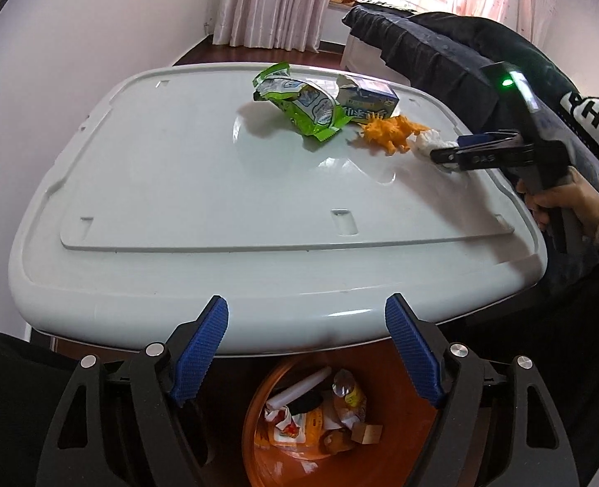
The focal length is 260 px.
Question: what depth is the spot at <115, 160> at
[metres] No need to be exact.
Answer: 0.21 metres.

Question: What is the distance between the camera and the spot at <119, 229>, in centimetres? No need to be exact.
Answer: 17 centimetres.

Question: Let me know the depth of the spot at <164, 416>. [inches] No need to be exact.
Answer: 2 inches.

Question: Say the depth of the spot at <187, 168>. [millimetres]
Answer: 216 millimetres.

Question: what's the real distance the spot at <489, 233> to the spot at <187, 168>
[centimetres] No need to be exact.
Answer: 33 centimetres.

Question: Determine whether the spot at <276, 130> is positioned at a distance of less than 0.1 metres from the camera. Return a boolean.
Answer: False

